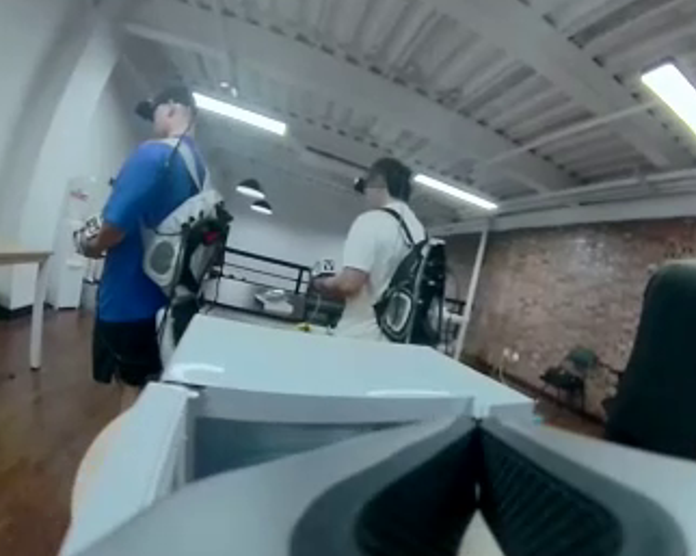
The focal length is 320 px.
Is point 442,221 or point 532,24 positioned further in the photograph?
point 442,221

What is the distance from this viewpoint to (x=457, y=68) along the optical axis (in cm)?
227.6

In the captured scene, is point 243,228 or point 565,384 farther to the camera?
point 243,228

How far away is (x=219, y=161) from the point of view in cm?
491.2

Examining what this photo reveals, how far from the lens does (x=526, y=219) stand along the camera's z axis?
13.841ft

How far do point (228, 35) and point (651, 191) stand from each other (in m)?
4.245

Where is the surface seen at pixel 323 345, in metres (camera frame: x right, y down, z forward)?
(-0.037, 0.095, 0.478)

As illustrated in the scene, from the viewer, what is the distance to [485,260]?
4.938 meters

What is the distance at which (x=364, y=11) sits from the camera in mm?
2023

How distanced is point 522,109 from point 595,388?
289.5 centimetres

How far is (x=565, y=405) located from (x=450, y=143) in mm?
3049

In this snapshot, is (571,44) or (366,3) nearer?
(571,44)

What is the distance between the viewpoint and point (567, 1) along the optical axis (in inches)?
47.40

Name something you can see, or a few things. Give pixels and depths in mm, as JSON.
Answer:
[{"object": "microwave", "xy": [318, 394], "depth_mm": 293}]

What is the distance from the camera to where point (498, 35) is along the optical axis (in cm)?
145.4

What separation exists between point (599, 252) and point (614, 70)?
2.130 m

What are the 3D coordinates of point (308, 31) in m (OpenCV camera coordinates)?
(-0.468, -2.026, 2.449)

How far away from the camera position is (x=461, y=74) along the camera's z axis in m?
2.334
